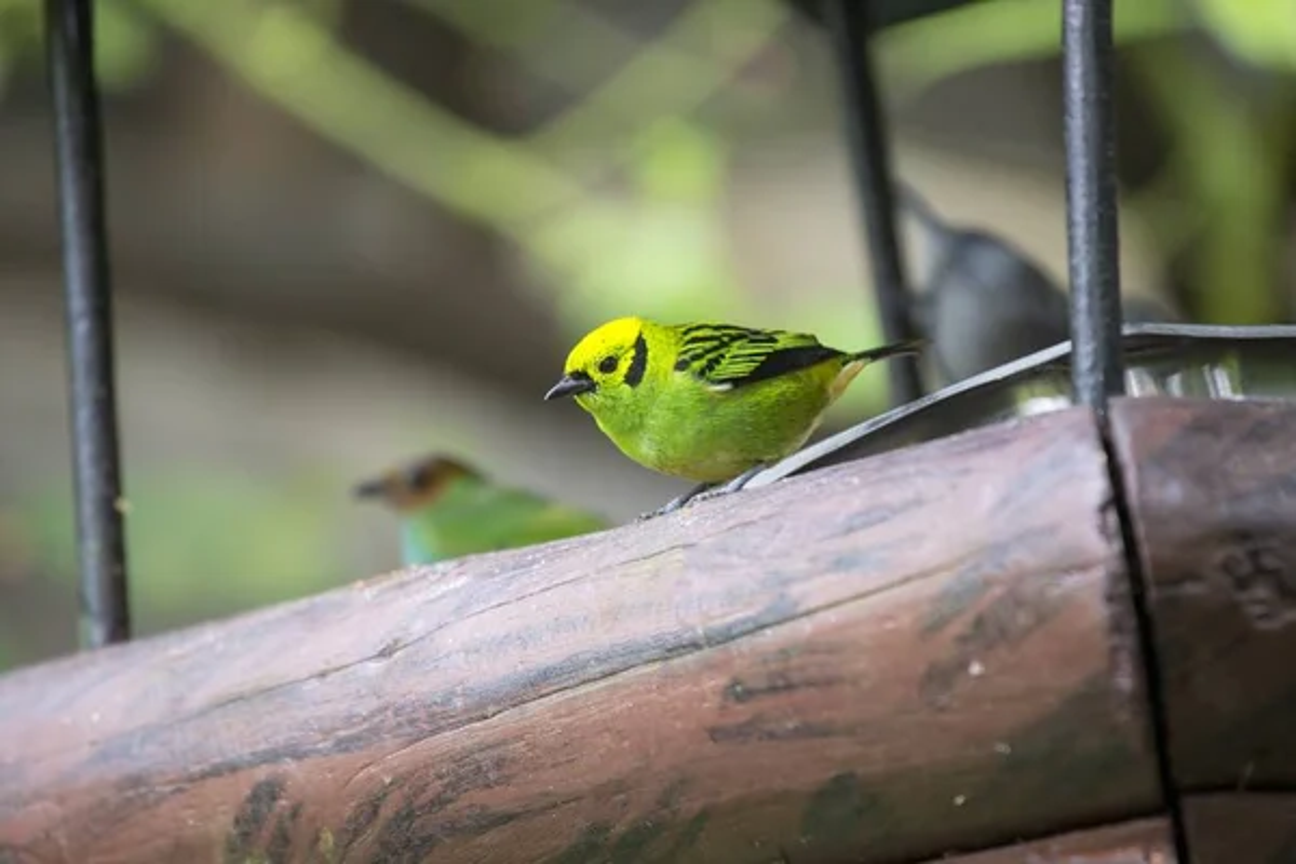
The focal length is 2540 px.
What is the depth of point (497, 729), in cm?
64.4
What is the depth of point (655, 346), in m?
0.868
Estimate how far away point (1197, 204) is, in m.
1.378
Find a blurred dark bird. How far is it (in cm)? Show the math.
Pixel: (988, 297)
Edge pixels: (923, 268), (1176, 318)
Apparent span = √((1176 − 923)² + (318 − 268)²) = 258 px
True span ≈ 10.0 cm
Depth = focal length × true span / apparent span = 2540 × 10.0 / 258 = 98.4 cm
